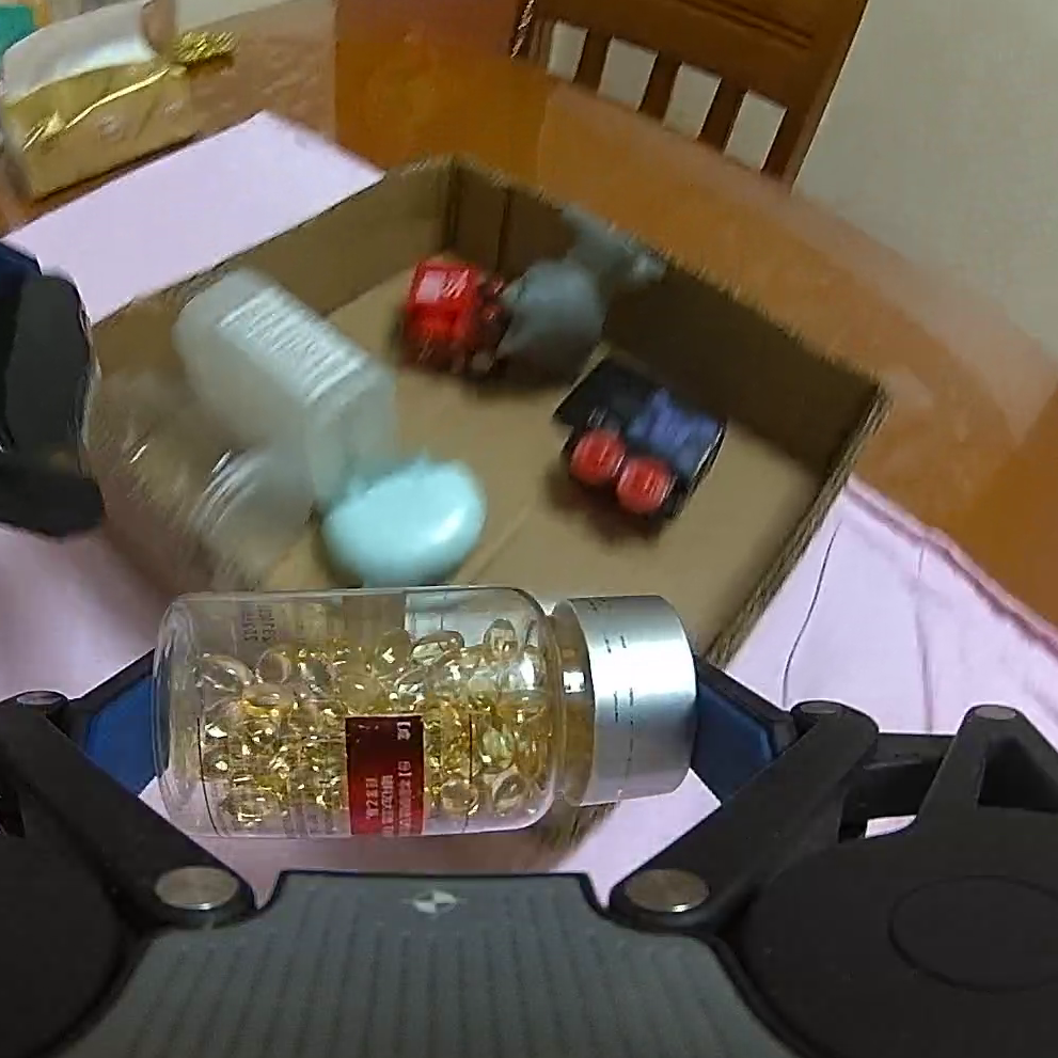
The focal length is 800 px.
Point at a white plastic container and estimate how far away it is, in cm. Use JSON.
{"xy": [267, 365], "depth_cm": 27.6}
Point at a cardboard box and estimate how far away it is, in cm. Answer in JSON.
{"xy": [801, 419], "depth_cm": 34.2}
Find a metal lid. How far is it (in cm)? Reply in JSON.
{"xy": [629, 640], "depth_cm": 12.2}
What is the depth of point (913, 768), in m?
0.078
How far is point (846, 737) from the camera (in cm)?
8.1
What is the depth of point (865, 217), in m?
1.826
